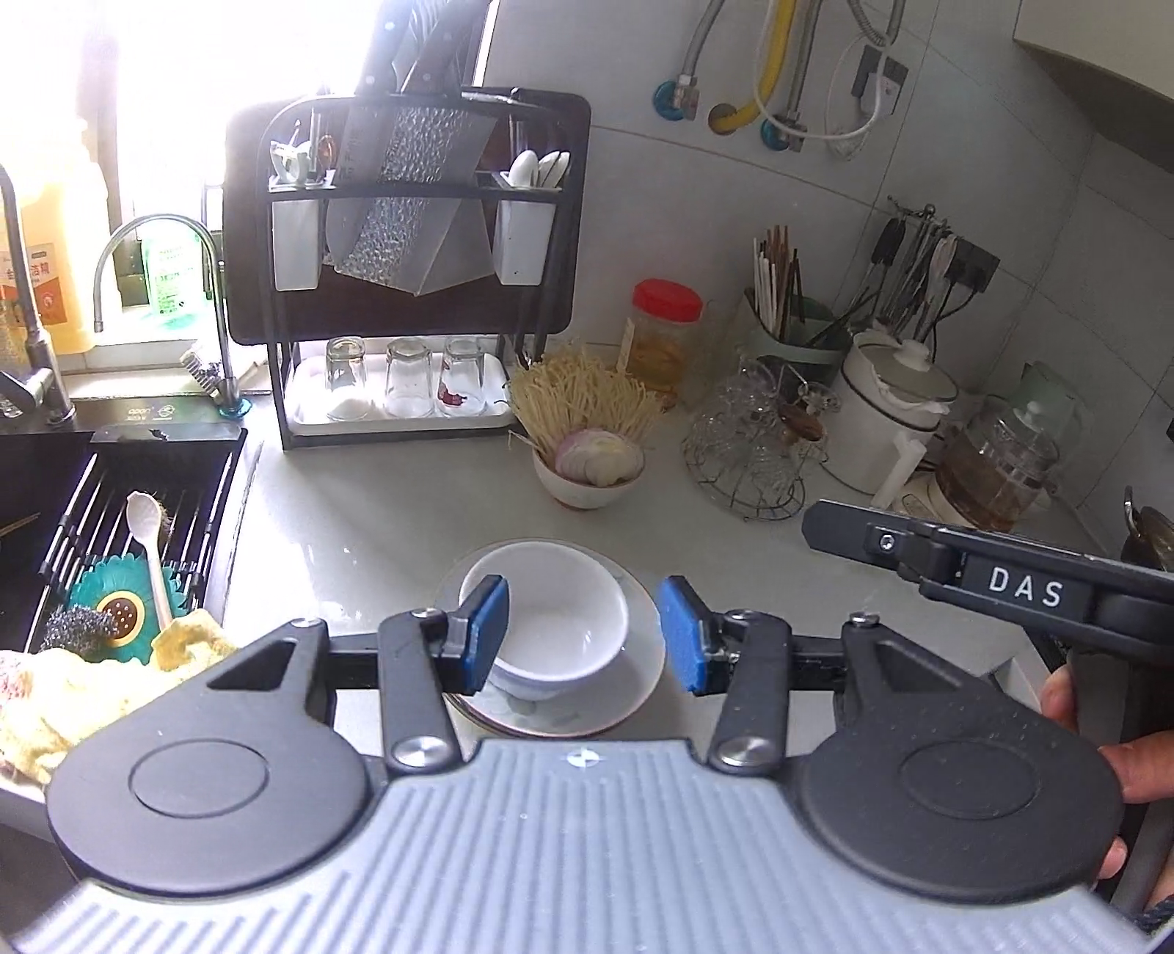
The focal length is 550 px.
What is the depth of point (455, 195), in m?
0.45
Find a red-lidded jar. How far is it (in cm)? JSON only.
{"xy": [666, 310], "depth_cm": 67.6}
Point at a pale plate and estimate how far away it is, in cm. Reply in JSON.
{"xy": [617, 690], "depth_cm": 37.7}
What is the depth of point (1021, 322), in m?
0.98
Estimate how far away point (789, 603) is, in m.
0.55
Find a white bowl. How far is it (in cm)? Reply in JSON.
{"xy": [569, 607], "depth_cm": 42.5}
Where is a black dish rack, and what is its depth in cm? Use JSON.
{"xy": [185, 465], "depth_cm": 54.0}
